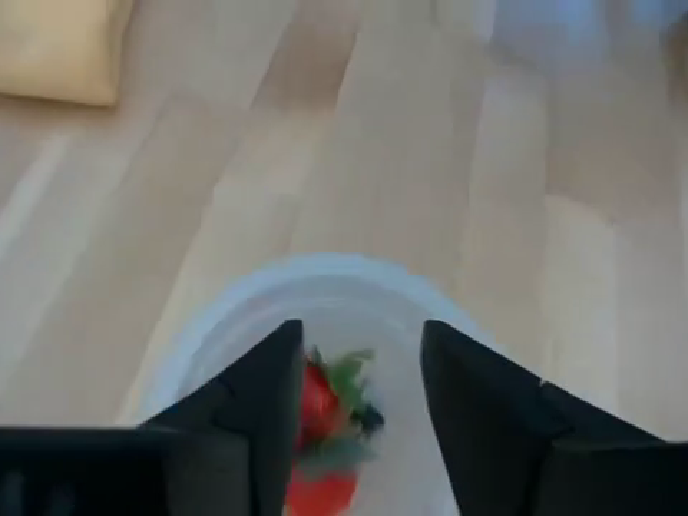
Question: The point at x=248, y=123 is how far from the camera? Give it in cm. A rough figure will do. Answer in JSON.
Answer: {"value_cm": 27}

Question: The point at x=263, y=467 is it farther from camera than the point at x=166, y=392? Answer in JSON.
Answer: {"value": false}

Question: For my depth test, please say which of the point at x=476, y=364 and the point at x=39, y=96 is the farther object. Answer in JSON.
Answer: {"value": "point at x=39, y=96"}

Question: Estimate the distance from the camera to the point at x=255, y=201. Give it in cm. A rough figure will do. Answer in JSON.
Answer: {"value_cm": 25}

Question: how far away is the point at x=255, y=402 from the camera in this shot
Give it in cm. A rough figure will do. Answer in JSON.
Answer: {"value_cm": 7}

